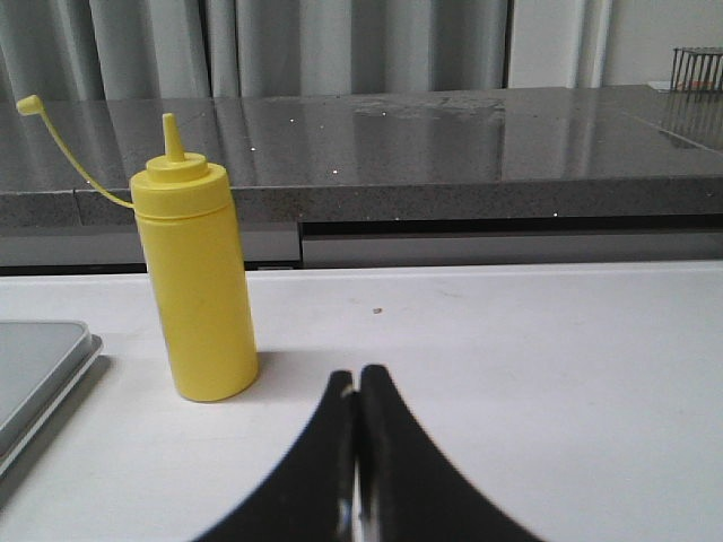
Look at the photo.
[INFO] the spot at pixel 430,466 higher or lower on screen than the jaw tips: lower
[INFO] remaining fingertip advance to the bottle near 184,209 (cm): 23.0
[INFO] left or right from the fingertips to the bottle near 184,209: left
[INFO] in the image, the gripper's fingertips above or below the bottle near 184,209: below
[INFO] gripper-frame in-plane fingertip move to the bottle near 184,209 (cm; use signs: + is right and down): -11.0, 2.1
